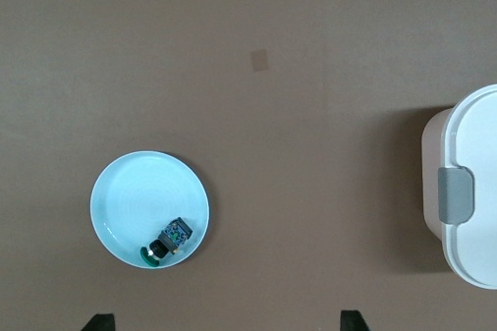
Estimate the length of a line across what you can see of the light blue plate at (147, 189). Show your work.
Real size ≈ 18.5 cm
Opposite edges: (90, 210), (208, 210)
Size in pixels = 208 - 90 = 118 px
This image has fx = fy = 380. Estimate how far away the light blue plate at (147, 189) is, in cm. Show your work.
Depth = focal length · real size / size in pixels = 380 · 18.5 / 118 = 59.6 cm
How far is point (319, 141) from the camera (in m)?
0.576
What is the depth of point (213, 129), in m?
0.581
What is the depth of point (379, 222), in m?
0.588
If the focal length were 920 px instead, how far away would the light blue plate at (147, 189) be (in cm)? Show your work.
Depth = focal length · real size / size in pixels = 920 · 18.5 / 118 = 144.2 cm
